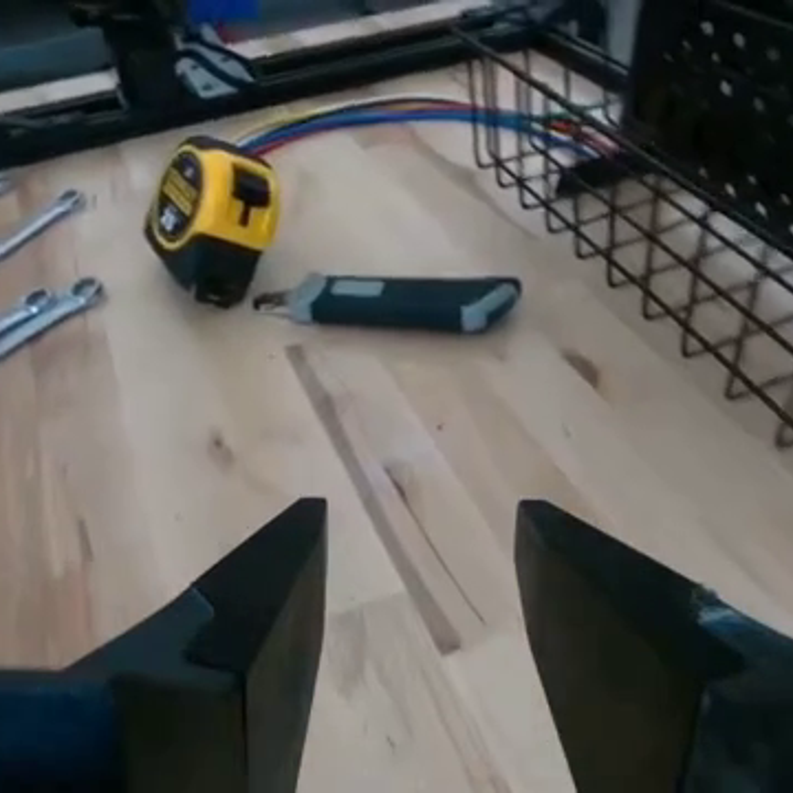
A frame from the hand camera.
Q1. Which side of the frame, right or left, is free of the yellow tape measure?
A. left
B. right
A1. B

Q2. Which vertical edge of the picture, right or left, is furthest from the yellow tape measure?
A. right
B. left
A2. A

